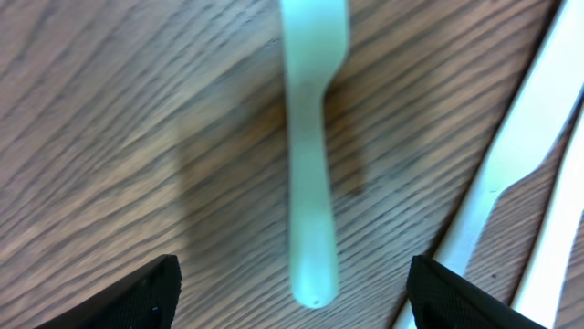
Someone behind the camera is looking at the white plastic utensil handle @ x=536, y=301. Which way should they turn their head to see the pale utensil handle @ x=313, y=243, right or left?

left

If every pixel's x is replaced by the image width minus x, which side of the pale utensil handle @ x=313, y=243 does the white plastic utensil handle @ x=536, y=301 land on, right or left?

left

